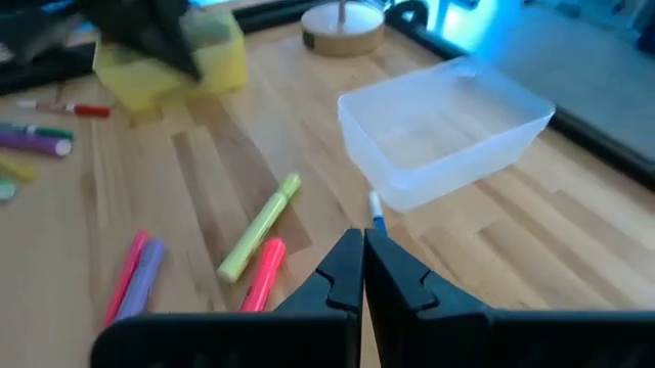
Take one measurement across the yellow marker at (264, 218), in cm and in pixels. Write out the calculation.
True span ~ 12.0 cm
Opposite edges: (225, 278), (294, 174)
Span in the image = sqrt((294 - 225)**2 + (278 - 174)**2) = 125 px
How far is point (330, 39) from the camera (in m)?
0.516
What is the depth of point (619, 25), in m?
2.546
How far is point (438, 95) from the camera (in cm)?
40.1
